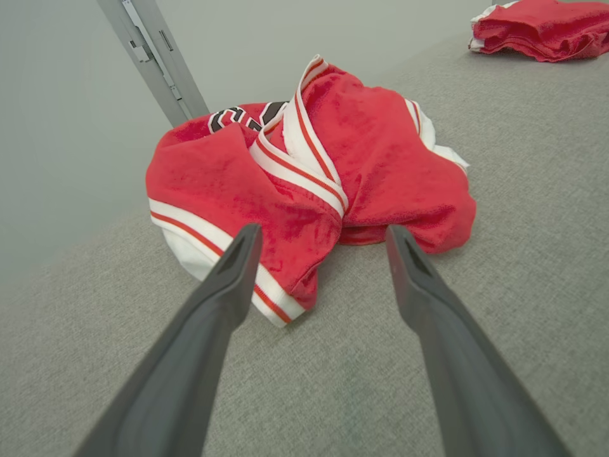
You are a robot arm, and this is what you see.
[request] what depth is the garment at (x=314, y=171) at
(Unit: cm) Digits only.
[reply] 19.8
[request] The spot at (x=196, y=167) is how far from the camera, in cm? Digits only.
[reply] 19.5
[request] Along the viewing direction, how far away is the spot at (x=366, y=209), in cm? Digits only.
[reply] 19.4
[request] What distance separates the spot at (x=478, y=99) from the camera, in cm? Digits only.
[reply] 30.9
